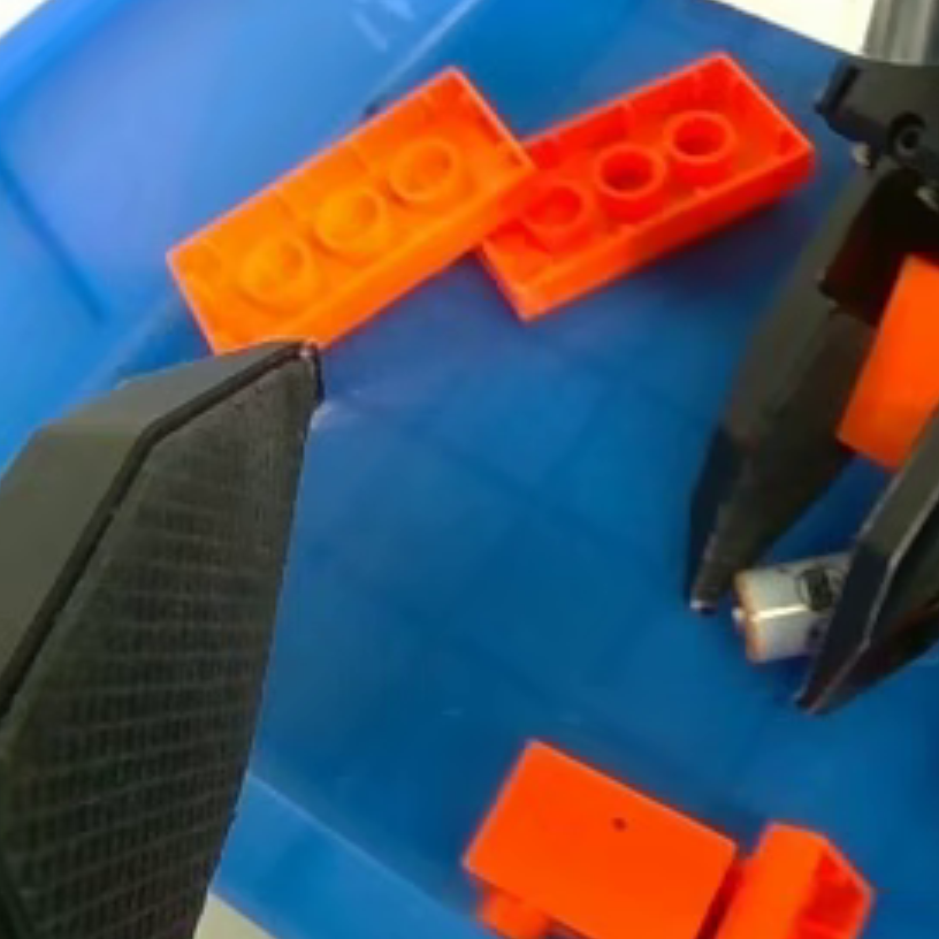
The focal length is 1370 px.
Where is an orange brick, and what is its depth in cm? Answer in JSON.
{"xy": [305, 260], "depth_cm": 22.8}
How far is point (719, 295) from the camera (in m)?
0.241
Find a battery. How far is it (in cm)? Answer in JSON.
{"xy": [781, 605], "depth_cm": 19.7}
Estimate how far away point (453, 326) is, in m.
0.239
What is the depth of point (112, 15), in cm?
20.9
